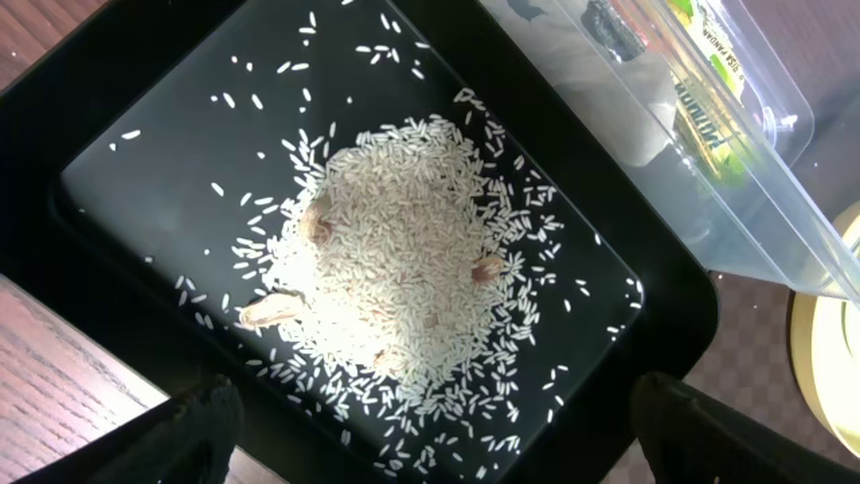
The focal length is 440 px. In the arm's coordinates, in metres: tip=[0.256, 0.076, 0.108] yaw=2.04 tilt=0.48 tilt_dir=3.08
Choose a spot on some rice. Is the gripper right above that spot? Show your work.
Rice: at (397, 262)
Going straight down, the gripper lands at: (368, 303)
Offset right in the image ≈ 0.013 m
Offset up in the image ≈ 0.019 m
Image right, in the arm's axes = (cos(yaw), sin(yaw)) = (cos(2.04), sin(2.04)) = (-0.452, 0.892)
Image up, in the arm's axes = (-sin(yaw), cos(yaw)) = (-0.892, -0.452)
Move = offset right * image right + offset up * image up = 0.013 * (-0.452, 0.892) + 0.019 * (-0.892, -0.452) = (-0.023, 0.003) m
New position = tip + move = (0.256, 0.076) + (-0.023, 0.003) = (0.233, 0.079) m
Length of the move = sqrt((-0.023)^2 + 0.003^2) = 0.023 m
Lined up (within 0.02 m)? 0.023 >= 0.02, so no
